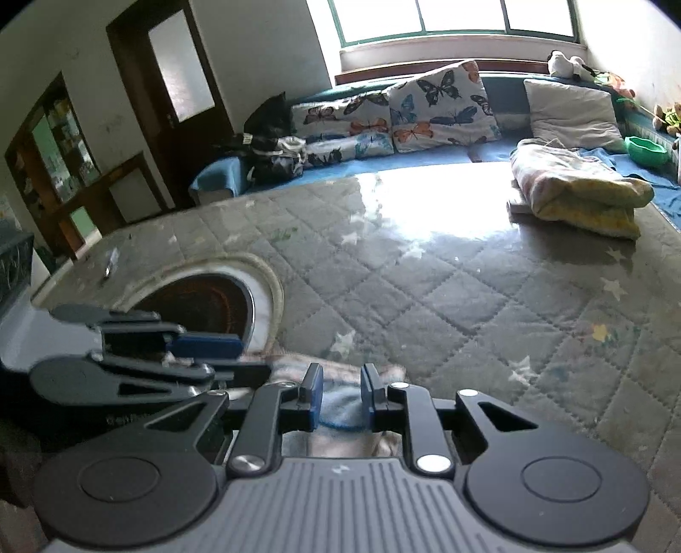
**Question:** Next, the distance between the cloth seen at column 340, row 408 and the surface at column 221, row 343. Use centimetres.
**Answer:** Roughly 11.2 cm.

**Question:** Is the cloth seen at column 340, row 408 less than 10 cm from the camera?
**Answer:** No.

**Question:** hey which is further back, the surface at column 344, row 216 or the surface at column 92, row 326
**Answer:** The surface at column 344, row 216.

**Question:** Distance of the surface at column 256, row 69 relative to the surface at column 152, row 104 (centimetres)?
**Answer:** Roughly 106.4 cm.

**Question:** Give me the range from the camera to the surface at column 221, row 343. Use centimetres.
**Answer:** Roughly 21.7 cm.

